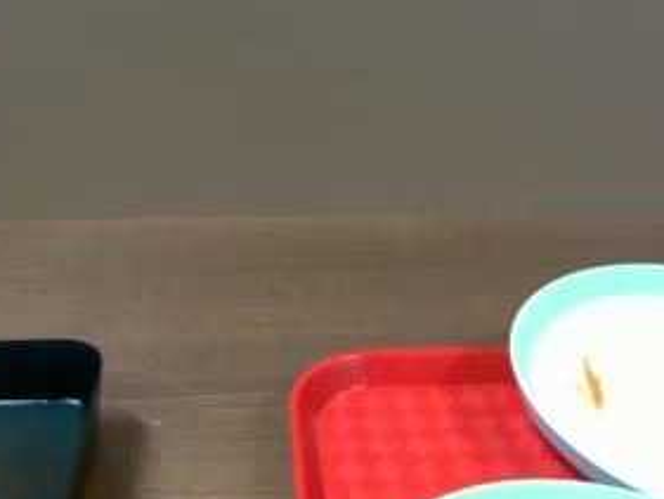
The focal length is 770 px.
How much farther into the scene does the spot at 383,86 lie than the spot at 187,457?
22.9 centimetres
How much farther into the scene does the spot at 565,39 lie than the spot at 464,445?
21.1 centimetres
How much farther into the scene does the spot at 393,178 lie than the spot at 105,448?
26.1 centimetres
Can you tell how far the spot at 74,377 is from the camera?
37.4 centimetres
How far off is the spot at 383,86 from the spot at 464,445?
30.4 centimetres
